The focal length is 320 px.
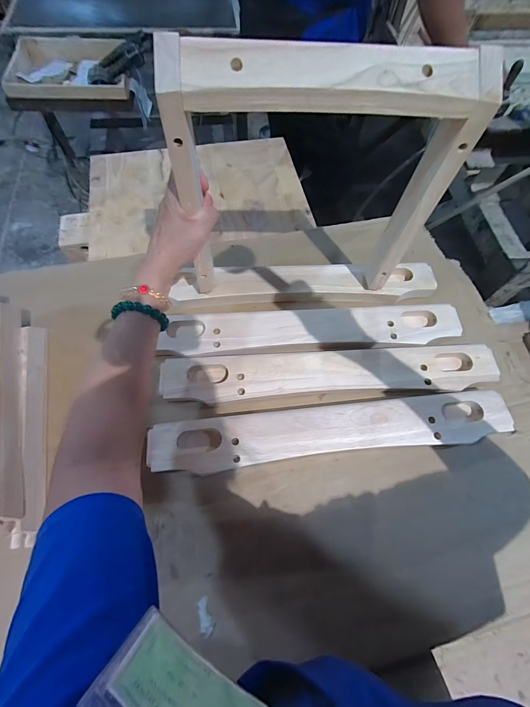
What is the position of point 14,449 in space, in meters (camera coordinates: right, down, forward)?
(-0.298, 0.113, 0.381)

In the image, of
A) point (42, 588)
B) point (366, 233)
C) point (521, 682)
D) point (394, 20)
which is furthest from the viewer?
point (394, 20)

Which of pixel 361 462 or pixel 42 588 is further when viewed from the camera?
pixel 361 462

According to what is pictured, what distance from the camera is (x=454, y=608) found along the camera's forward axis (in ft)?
1.239

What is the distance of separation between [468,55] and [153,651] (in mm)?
496

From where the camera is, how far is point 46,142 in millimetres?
1980

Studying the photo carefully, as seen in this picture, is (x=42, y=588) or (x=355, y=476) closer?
(x=42, y=588)

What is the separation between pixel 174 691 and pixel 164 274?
33.6 cm

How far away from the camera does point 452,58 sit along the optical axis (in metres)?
0.272

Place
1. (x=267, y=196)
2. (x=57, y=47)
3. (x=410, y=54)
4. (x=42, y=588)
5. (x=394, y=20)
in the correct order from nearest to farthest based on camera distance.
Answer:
(x=42, y=588) < (x=410, y=54) < (x=267, y=196) < (x=394, y=20) < (x=57, y=47)

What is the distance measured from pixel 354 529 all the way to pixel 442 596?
4.79 inches

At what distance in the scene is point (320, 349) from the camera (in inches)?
19.17

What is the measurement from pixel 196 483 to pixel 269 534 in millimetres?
115

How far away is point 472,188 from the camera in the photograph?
0.698 metres

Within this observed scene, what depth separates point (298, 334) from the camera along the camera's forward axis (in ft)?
1.599

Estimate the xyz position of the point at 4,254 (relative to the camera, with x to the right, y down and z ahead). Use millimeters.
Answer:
(-1259, -477, 1550)

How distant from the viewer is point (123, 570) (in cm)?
20.7

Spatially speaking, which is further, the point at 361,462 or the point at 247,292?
the point at 247,292

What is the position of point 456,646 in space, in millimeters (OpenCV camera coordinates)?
(217, 332, 364)

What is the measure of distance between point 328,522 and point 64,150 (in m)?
1.873

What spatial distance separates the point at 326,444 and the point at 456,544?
0.661 feet

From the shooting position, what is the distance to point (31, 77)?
1.073m

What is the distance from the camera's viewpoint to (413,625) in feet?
1.206
